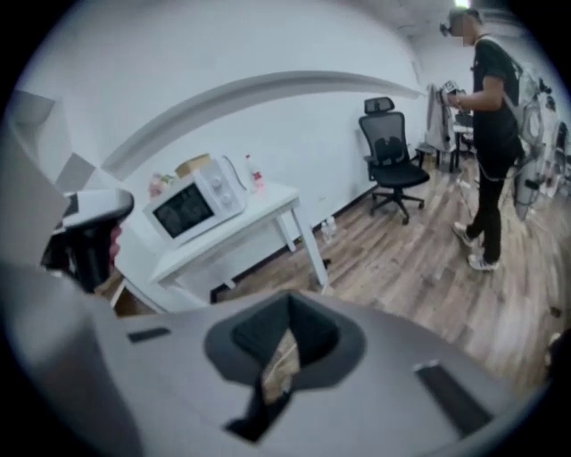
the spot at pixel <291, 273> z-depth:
1160 mm
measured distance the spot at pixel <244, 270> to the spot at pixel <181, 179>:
1049 mm
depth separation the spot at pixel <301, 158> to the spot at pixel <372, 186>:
580 mm
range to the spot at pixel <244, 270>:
1266 mm
